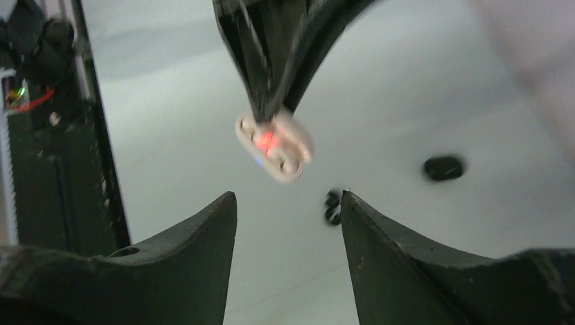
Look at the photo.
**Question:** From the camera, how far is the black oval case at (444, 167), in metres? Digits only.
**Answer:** 0.444

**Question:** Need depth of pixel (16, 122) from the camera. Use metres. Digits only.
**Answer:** 0.439

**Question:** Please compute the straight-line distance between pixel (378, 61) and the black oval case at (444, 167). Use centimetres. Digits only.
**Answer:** 21.8

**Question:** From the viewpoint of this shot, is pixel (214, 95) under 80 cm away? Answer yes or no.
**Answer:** yes

